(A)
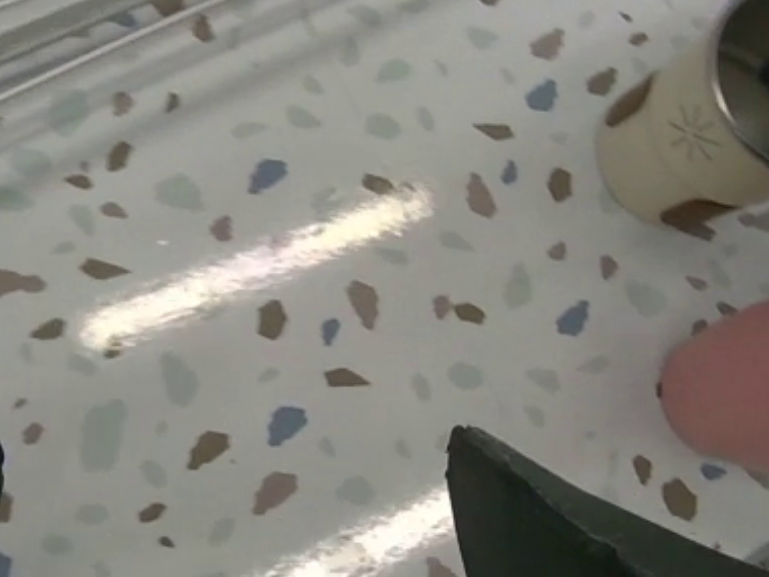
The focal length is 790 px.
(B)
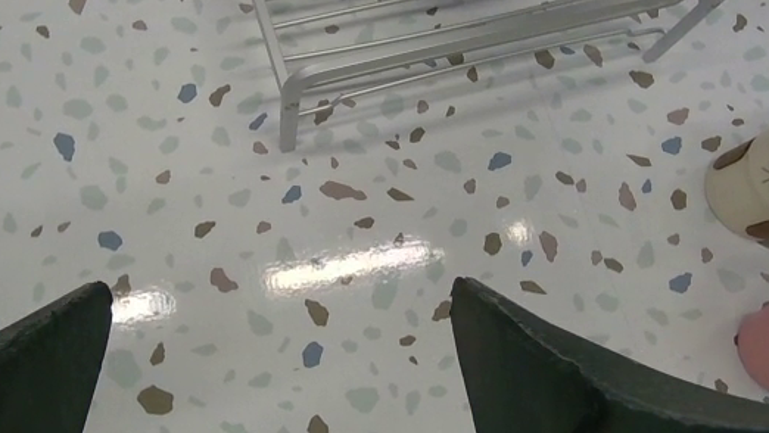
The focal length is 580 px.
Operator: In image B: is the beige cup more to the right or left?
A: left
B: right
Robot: B: right
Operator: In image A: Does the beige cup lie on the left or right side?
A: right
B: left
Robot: A: right
